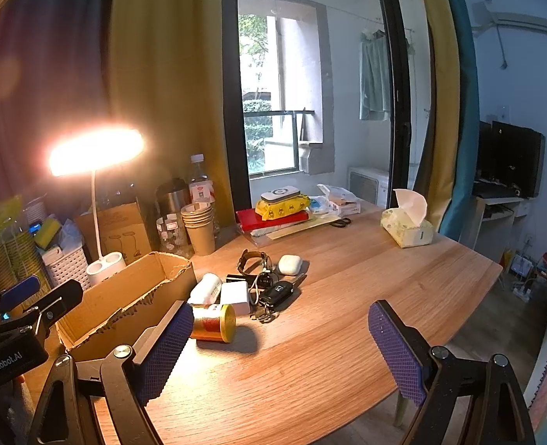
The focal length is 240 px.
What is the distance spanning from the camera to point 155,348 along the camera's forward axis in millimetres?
72

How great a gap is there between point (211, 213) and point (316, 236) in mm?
259

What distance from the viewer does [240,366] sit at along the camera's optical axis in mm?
275

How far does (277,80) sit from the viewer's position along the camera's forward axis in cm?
253.7

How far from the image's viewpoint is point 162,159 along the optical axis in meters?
0.562

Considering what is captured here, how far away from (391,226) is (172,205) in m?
0.541

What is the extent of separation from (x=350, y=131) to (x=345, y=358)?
255.9 centimetres

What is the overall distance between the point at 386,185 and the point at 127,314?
2.262 metres

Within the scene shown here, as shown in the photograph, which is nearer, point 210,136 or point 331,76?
point 210,136

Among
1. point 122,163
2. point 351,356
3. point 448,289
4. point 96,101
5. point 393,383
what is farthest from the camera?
point 122,163

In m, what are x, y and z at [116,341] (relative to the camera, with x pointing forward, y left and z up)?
(0.260, 0.228, -0.166)

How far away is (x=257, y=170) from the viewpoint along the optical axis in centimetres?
264.8

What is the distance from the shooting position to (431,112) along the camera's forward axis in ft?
2.946

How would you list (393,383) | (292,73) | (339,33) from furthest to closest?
(292,73), (339,33), (393,383)

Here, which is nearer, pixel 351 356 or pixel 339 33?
pixel 351 356

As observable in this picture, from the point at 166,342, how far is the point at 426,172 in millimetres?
1264

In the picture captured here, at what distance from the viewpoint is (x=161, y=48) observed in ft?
1.416

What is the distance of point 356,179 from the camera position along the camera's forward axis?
8.200ft

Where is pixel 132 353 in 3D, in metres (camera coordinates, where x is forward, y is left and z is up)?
(0.066, 0.052, -0.046)

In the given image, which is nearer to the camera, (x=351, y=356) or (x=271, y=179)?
(x=351, y=356)

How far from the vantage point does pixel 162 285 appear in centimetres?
33.3

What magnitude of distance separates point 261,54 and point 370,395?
10.131 ft

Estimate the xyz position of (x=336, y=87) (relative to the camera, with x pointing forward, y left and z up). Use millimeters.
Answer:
(2170, -645, 1416)
